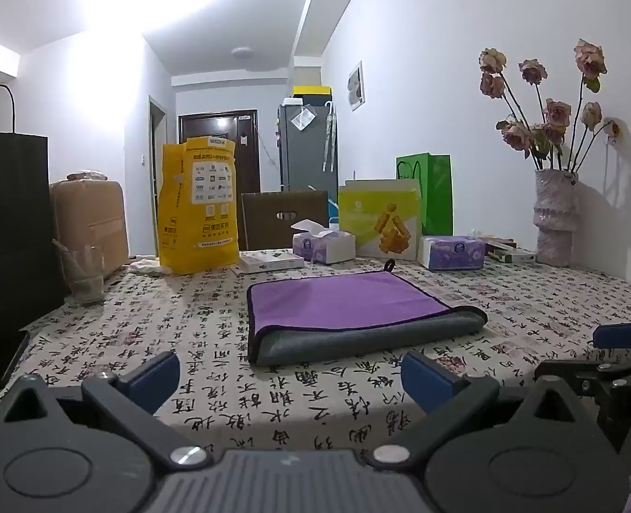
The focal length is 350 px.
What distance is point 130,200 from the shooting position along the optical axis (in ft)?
9.142

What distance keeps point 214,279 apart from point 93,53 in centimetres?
312.1

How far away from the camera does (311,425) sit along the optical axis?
0.253 meters

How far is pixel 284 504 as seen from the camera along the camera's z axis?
0.046 metres

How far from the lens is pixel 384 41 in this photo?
185.0cm

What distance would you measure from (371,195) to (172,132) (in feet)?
14.568

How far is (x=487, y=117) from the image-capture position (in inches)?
42.75

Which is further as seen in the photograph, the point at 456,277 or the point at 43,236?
the point at 456,277

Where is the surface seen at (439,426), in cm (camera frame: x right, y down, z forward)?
(2.8, 3.8, 6.8)

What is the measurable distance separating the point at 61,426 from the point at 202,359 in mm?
310

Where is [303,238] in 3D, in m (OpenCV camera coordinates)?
(-0.030, -0.043, 0.841)

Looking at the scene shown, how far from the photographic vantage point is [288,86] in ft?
14.636

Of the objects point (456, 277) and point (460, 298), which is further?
point (456, 277)

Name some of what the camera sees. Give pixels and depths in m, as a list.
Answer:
- towel (354, 313): 0.477 m

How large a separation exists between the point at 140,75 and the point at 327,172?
7.246 feet

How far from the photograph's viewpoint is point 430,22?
4.241 ft

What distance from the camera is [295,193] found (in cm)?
153.4
